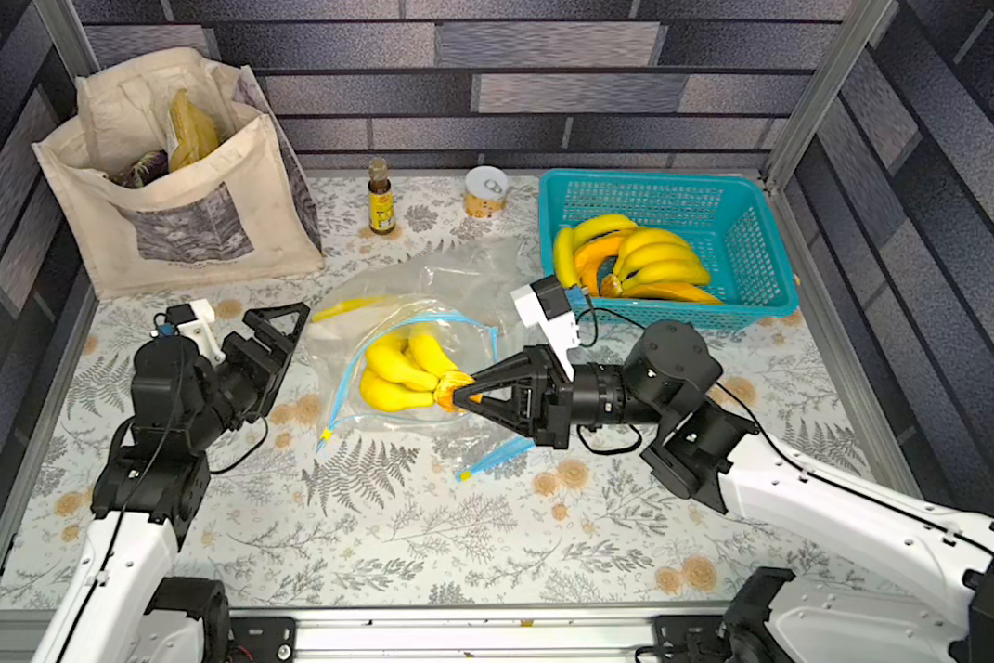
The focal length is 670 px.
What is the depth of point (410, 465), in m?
0.893
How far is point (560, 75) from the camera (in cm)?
111.9
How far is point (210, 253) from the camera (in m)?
0.996
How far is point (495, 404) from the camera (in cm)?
65.5
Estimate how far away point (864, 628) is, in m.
0.555
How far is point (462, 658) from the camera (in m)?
0.769
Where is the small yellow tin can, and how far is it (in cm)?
(484, 186), 113.7 cm
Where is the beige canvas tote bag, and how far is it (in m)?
(175, 171), 0.856 m
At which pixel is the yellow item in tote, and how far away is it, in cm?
(198, 132), 96.9 cm
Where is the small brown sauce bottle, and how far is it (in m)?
(381, 189), 1.081 m
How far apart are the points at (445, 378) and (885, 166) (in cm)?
77.6
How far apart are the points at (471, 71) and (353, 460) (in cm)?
63.2
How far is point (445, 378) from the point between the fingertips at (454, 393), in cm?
1.8
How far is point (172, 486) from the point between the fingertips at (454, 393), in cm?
26.1
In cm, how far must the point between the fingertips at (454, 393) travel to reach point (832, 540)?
32.2
